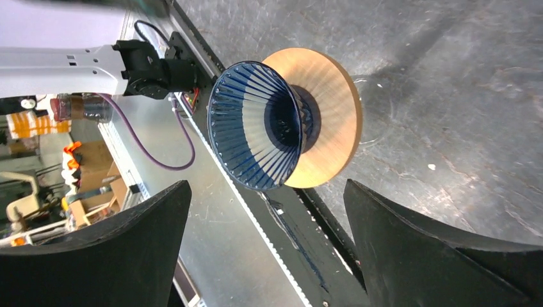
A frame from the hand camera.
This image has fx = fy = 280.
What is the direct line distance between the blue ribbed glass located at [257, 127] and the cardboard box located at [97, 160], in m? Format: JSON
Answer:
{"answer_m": 2.956}
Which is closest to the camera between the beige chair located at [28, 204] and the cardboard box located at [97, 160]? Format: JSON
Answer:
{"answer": "cardboard box"}
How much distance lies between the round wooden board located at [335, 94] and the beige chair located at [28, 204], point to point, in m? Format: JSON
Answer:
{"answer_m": 5.919}
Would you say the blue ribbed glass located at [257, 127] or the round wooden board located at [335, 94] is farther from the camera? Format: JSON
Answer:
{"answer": "blue ribbed glass"}
